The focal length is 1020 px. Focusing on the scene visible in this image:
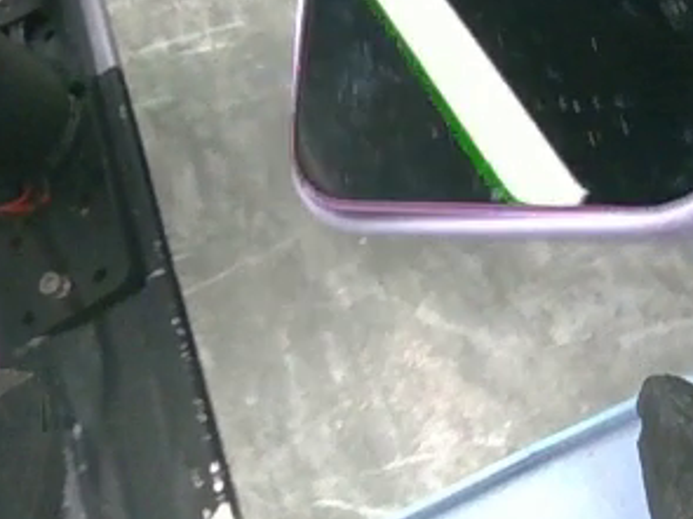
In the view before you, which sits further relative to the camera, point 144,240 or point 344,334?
point 144,240

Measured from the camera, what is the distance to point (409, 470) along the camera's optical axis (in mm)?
347

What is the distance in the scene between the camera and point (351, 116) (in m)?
0.155

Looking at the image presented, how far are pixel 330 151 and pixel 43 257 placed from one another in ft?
1.054

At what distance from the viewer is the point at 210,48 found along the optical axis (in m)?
0.461

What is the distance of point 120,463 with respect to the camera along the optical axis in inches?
15.92

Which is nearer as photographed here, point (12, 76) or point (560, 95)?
point (560, 95)

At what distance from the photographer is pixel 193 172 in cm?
44.0

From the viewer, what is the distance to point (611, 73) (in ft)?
0.449

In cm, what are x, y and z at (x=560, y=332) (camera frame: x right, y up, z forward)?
(7.1, -2.4, 33.8)

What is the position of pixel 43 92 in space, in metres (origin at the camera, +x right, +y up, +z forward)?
(-0.131, 0.072, 0.446)

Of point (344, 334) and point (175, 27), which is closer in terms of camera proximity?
point (344, 334)

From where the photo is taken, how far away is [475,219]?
0.145 metres

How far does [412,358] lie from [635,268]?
0.273ft

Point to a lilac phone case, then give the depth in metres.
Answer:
[536,214], 0.140 metres

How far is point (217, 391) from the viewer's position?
396mm

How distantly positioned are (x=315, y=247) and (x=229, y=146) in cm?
7.0

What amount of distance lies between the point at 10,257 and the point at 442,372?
0.216 meters
